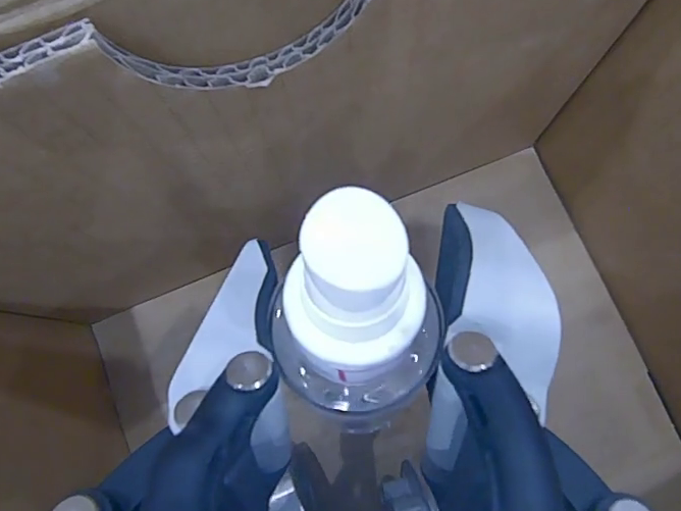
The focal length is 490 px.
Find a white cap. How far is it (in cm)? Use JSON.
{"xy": [355, 289], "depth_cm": 7.7}
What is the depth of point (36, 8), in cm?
7.3
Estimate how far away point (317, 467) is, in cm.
19.6
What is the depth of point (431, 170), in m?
0.208
